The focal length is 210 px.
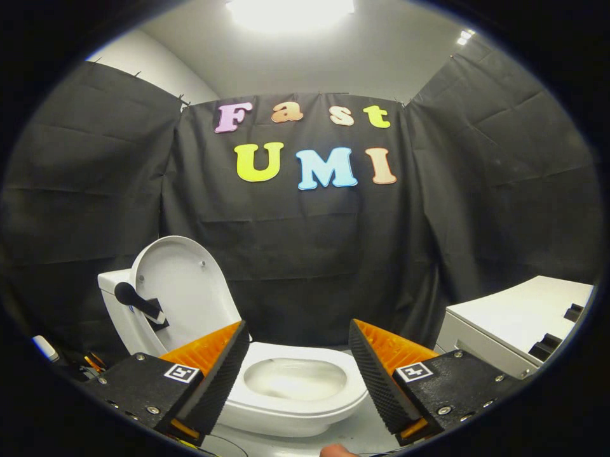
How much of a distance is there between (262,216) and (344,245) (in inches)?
19.63

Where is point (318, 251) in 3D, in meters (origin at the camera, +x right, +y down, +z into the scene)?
(0.071, 0.144, 1.125)

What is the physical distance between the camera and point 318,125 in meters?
1.303

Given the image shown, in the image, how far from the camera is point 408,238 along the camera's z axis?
1.128 metres

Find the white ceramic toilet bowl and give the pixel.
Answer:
(298, 397)

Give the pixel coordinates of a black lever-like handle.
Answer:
(140, 303)

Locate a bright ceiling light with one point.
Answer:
(290,9)

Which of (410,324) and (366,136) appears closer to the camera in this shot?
(410,324)

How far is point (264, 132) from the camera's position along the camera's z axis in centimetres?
129.8

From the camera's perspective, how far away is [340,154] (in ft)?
4.075

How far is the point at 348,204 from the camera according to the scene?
117.3 centimetres

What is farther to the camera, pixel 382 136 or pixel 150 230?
pixel 382 136

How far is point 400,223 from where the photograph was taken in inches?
44.95

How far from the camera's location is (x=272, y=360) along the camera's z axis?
0.440 m

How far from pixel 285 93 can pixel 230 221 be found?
1305 mm

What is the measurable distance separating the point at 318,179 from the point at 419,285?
3.028 feet

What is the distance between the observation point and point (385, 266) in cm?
111.2

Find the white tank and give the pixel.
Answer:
[114, 285]

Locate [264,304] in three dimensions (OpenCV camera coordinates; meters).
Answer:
(-0.229, 0.486, 1.071)

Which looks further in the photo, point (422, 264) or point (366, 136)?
point (366, 136)

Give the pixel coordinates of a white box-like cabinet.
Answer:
[517,311]

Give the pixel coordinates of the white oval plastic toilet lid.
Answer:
(180, 292)

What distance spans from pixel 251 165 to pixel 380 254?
39.16 inches
